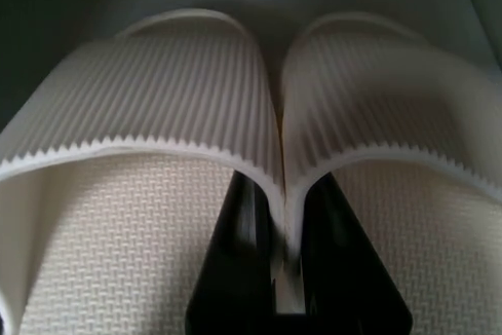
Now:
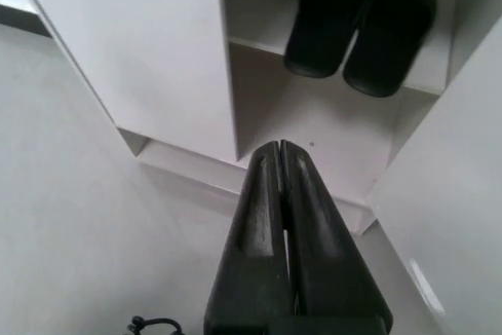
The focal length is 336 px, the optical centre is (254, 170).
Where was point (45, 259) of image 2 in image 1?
out of view
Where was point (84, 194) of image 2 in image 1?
out of view
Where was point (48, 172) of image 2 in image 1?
out of view
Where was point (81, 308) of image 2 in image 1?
out of view
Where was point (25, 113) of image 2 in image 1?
out of view
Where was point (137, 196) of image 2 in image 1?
out of view
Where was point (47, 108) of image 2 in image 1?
out of view
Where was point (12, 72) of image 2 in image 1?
out of view
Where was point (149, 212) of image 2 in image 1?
out of view
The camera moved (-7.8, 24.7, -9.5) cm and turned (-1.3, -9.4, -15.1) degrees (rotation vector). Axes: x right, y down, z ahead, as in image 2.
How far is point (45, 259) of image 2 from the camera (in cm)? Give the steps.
In image 1: out of view, so can't triangulate
Depth by eye: about 77.7 cm
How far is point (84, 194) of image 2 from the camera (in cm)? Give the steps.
In image 1: out of view, so can't triangulate
Depth by eye: about 81.2 cm
